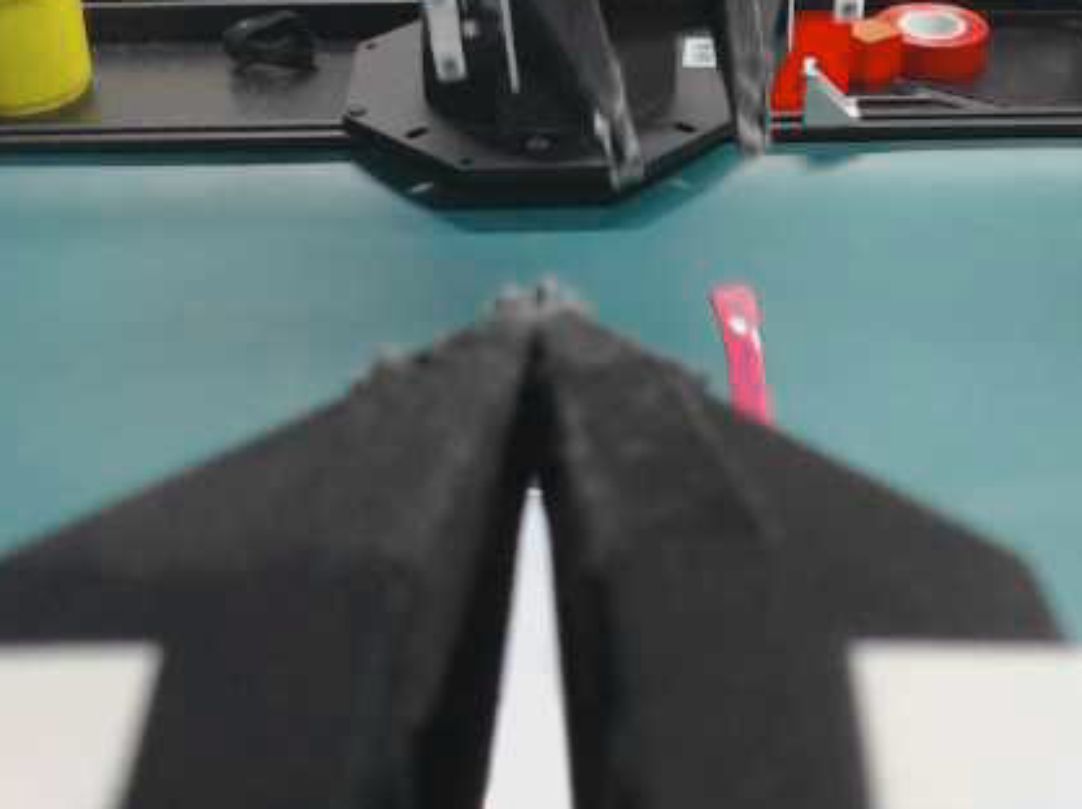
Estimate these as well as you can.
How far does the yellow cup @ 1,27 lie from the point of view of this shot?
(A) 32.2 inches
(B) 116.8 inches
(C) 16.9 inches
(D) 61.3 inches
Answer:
A
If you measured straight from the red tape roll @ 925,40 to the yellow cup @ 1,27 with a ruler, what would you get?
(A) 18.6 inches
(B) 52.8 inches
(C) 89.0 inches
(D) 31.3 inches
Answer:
A
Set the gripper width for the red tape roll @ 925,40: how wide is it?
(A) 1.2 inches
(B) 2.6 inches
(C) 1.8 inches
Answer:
C
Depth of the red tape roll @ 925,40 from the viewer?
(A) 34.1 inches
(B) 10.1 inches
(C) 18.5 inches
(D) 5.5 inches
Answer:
A
